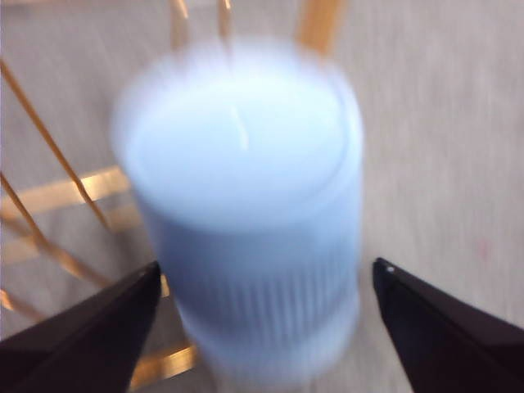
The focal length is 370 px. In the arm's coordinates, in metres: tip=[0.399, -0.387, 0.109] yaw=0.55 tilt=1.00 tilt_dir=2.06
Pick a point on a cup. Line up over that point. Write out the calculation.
Cup: at (246, 204)
Spot straight below the gripper: (267, 272)
Gap right in the image ≈ -0.009 m
Gap up in the image ≈ -0.006 m, ignoring height (the point only appears above the landing spot because of the viewpoint)
Image right, in the arm's axes = (cos(yaw), sin(yaw)) = (cos(0.55), sin(0.55)) = (0.853, 0.523)
Image up, in the arm's axes = (-sin(yaw), cos(yaw)) = (-0.523, 0.853)
Move = gap right × image right + gap up × image up = -0.009 × (0.853, 0.523) + (-0.006) × (-0.523, 0.853) = (-0.005, -0.010) m
Target = tip + move = (0.399, -0.387) + (-0.005, -0.010) = (0.394, -0.397) m
Length of the move = √((-0.005)² + (-0.010)²) = 0.011 m
Lined up to begin with (within 0.02 m)? 0.011 < 0.02, so yes
